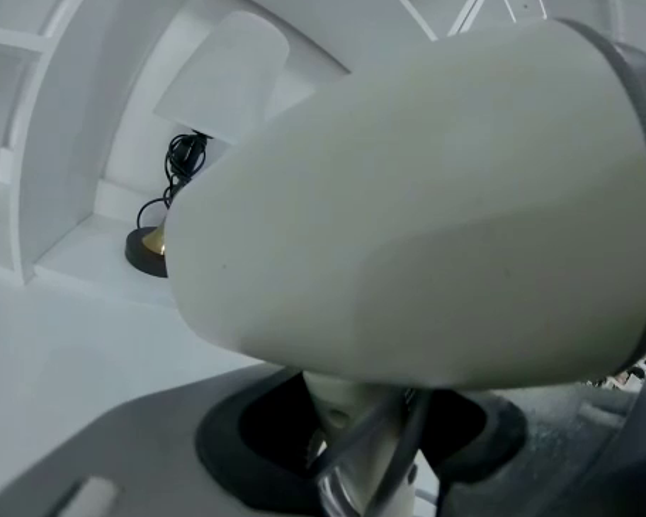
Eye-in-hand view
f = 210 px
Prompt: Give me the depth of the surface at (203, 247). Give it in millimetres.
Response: 80 mm

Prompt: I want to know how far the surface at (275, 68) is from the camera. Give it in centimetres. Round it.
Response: 24 cm

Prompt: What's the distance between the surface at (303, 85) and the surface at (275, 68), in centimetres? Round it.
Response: 18 cm

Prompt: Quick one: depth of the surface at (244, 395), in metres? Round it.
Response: 0.06 m

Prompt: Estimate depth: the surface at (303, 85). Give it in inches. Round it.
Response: 15 in

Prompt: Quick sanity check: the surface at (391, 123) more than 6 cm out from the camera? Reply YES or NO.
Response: NO

